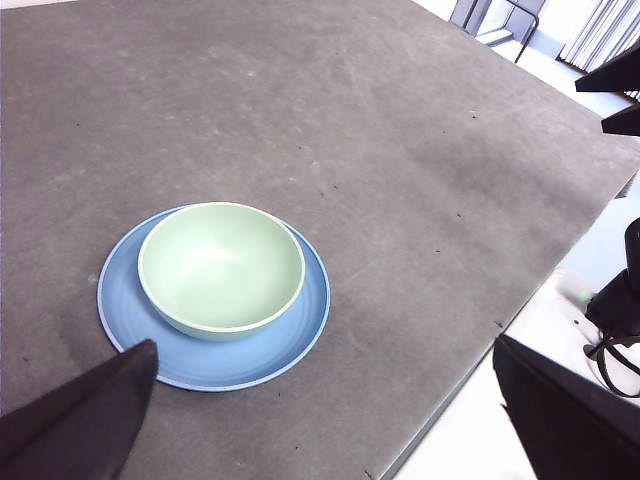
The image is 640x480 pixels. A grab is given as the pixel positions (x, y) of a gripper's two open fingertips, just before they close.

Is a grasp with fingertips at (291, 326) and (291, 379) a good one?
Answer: No

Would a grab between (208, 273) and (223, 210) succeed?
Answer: Yes

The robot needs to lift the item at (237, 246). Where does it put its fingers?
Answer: [[204, 372], [216, 318]]

